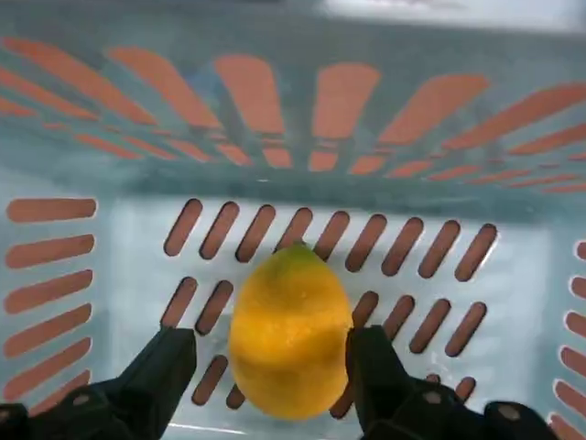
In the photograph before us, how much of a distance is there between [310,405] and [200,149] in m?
0.126

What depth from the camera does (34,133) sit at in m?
0.128

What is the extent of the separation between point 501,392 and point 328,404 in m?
0.119

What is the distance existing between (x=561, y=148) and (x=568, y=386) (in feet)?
0.507

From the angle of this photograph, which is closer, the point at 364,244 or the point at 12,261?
the point at 12,261

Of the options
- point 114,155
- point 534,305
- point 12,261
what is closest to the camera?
point 12,261

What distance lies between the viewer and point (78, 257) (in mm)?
182

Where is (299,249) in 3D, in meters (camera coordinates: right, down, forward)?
(0.002, 0.014, 0.186)

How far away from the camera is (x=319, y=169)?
0.568 feet

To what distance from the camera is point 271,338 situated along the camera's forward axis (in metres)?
0.160

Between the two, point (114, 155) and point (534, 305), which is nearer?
point (114, 155)

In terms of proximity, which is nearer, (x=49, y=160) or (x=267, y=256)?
(x=49, y=160)

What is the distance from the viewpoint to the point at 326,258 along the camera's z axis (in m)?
0.211

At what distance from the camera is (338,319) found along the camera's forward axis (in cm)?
16.6

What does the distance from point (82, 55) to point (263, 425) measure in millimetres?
221

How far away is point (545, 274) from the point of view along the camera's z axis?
0.664ft

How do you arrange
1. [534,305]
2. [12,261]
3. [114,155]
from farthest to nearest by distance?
[534,305] > [114,155] > [12,261]

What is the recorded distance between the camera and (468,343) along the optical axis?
0.212 meters

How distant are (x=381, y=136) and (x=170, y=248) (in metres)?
0.154

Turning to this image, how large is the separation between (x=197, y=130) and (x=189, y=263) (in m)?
0.116

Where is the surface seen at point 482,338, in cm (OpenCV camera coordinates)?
(11.2, 6.9, 21.1)

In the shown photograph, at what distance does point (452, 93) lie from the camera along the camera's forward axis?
0.222 feet

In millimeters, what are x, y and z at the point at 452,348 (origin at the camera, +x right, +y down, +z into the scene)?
(95, 75, 212)
